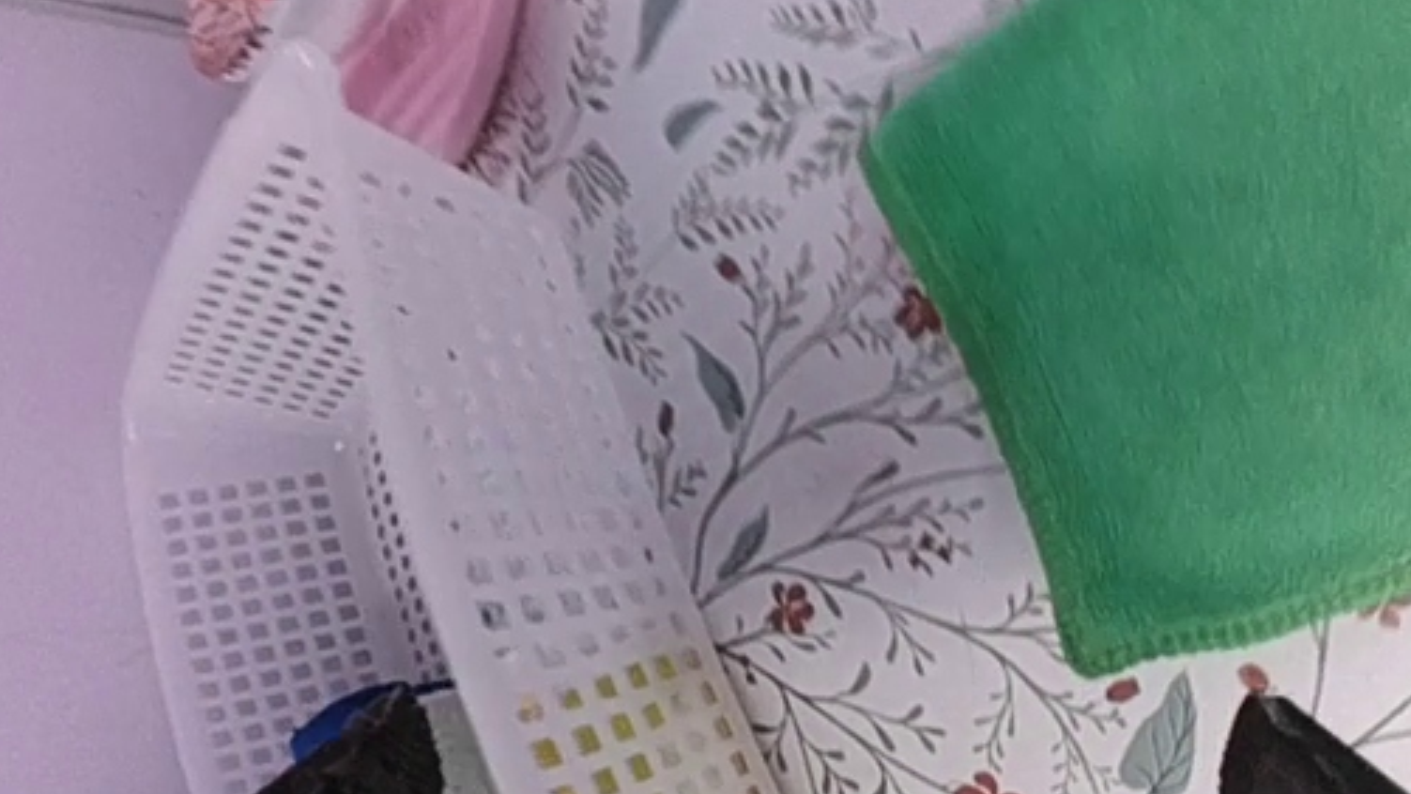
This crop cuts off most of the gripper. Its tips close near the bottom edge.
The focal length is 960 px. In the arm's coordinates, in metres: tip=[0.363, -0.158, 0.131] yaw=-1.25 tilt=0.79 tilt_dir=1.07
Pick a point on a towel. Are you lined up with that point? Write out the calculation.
Towel: at (1322, 232)
Spot straight below the gripper: (1152, 565)
Offset right in the image ≈ 0.038 m
Offset up in the image ≈ 0.069 m
Image right, in the arm's axes = (cos(yaw), sin(yaw)) = (cos(-1.25), sin(-1.25)) = (0.315, -0.949)
Image up, in the arm's axes = (-sin(yaw), cos(yaw)) = (0.949, 0.315)
Move = offset right × image right + offset up × image up = 0.038 × (0.315, -0.949) + 0.069 × (0.949, 0.315) = (0.077, -0.014) m
Target = tip + move = (0.363, -0.158) + (0.077, -0.014) = (0.440, -0.172) m
Distance to move = √(0.077² + (-0.014)²) = 0.078 m
Lined up (within 0.02 m)? 0.078 ≥ 0.02, so no
